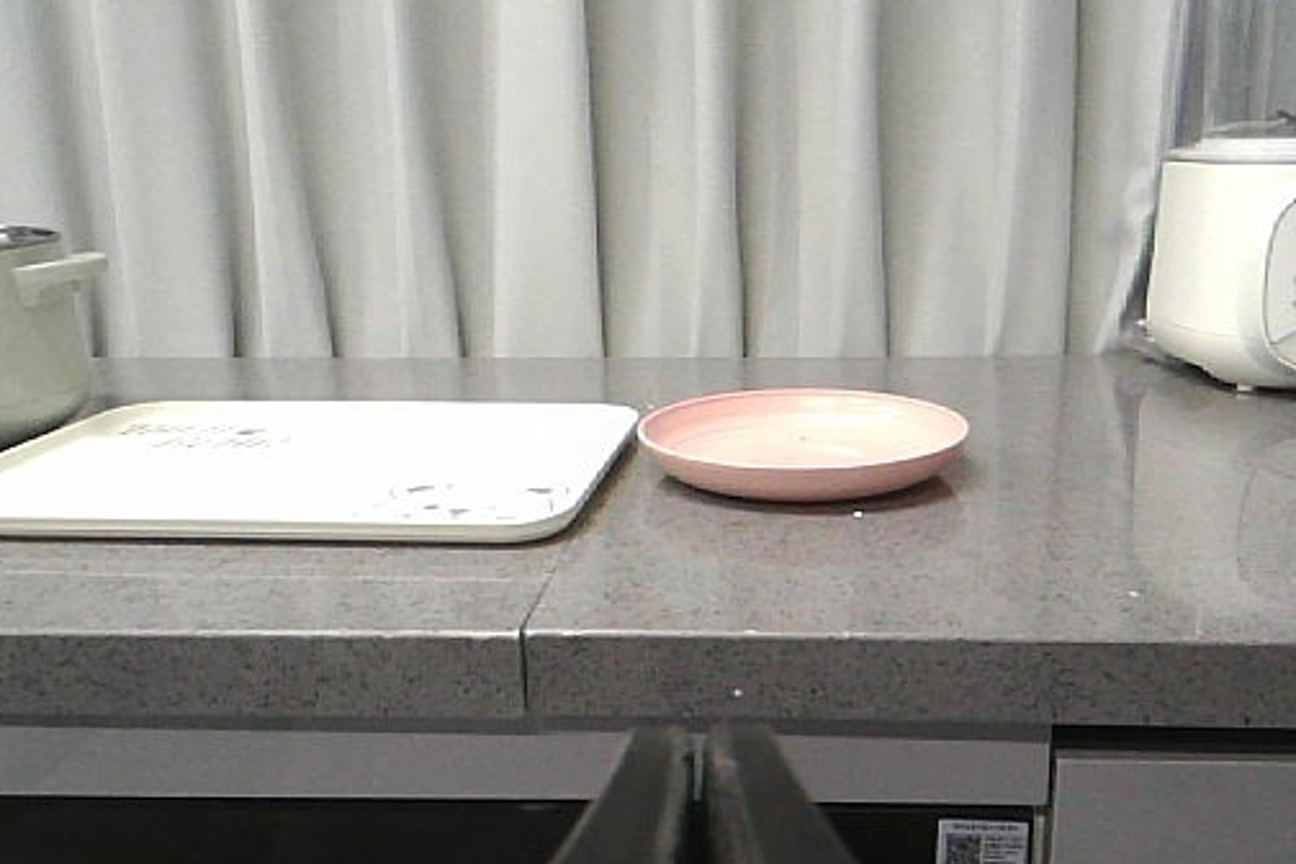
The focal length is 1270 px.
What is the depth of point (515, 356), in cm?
116.5
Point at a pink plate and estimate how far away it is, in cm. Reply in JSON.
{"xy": [808, 446], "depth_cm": 80.7}
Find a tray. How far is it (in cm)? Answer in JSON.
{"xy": [374, 471], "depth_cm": 76.7}
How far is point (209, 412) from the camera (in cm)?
91.3
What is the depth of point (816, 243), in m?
1.118
